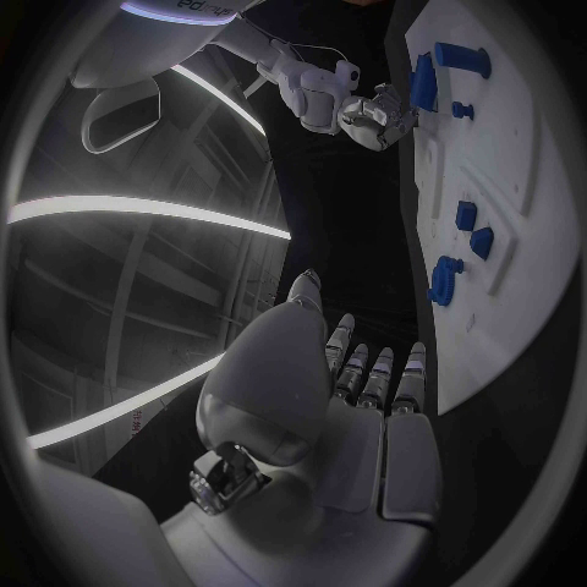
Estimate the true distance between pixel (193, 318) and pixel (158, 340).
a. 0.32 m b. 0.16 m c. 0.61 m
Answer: c
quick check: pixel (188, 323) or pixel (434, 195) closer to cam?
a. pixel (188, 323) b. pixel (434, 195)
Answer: b
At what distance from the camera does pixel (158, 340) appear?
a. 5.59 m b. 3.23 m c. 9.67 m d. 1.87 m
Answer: d
